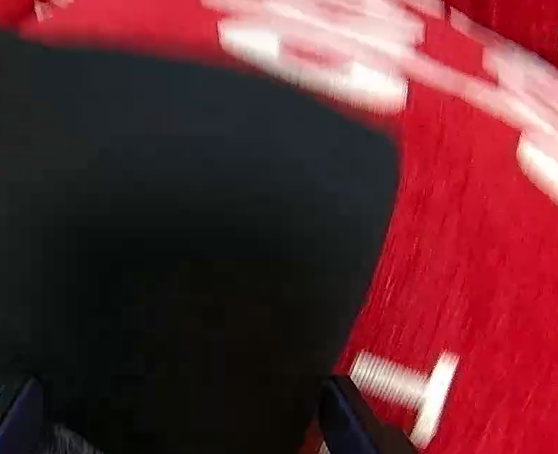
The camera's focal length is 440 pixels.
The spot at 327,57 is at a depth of 9.9 inches.
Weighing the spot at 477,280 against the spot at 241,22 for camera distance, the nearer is the spot at 477,280.
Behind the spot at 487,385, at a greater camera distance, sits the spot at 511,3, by 7.8 inches.
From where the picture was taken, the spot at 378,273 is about 6.5 inches away.
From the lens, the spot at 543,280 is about 7.2 inches away.
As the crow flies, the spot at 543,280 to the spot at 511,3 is 12.2 inches.
